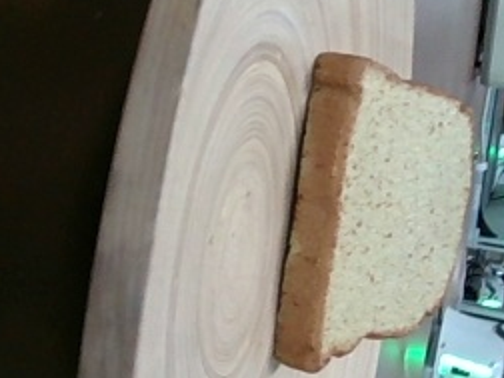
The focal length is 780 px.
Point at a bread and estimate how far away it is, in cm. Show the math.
Pixel: (387, 147)
Opposite edges: (362, 336), (399, 77)
Size in pixels = sqrt((399 - 362)^2 + (336 - 77)^2) = 262 px
True size ≈ 9.9 cm
Distance = focal length * true size / size in pixels = 780 * 9.9 / 262 = 29.5 cm
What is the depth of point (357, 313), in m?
0.286
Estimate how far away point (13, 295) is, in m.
0.158
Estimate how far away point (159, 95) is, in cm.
11.0
